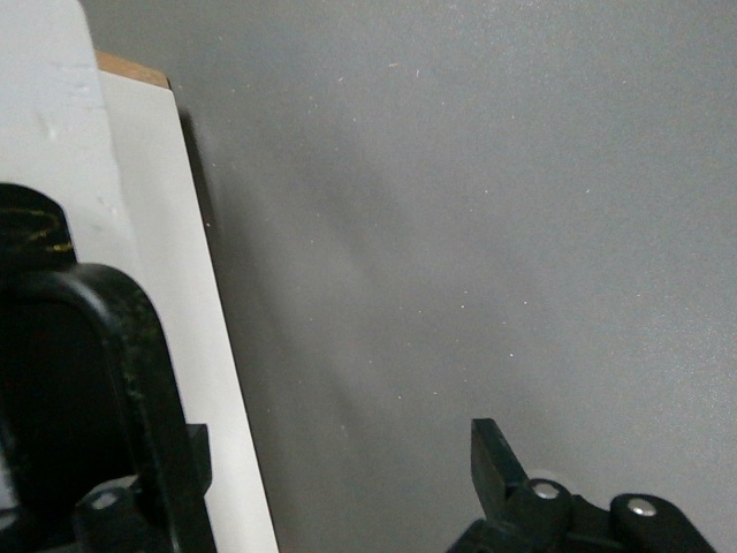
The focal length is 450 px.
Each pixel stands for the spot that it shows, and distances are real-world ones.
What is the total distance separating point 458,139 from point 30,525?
223 mm

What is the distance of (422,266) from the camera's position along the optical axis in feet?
0.83

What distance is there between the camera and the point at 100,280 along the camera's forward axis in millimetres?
98

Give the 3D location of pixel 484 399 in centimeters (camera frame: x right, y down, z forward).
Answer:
(6.7, 7.0, 26.5)

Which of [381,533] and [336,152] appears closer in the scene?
[336,152]

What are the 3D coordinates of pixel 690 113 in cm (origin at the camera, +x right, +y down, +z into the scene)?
(15.1, -8.0, 21.0)

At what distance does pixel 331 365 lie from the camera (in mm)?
281

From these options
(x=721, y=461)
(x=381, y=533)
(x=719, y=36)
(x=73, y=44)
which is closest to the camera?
(x=73, y=44)

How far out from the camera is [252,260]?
0.905 feet

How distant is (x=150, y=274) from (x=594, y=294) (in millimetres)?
231

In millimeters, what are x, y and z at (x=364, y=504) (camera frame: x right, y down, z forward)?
(-5, 151, 301)

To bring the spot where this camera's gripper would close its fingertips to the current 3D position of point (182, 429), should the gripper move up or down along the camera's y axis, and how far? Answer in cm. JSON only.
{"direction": "up", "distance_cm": 2.6}

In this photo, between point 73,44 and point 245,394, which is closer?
point 73,44

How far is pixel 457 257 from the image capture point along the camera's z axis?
0.25m

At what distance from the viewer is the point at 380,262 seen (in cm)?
25.9

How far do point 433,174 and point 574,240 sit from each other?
8.2 centimetres

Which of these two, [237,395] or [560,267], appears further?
[237,395]

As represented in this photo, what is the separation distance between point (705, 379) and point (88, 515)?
0.911 ft

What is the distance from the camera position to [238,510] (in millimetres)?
274

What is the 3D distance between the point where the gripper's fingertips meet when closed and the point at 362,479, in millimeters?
150

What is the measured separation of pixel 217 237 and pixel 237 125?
0.227 feet

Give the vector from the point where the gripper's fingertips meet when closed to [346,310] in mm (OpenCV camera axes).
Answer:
(-5, -45, 106)

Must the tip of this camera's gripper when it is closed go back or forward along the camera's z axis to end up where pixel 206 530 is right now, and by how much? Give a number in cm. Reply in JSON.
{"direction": "back", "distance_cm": 4.9}

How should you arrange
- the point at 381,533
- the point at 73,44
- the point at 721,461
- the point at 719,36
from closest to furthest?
the point at 73,44 < the point at 719,36 < the point at 721,461 < the point at 381,533

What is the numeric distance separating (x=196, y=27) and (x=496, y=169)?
0.611 feet

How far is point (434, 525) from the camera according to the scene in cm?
29.3

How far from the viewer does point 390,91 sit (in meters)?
0.24
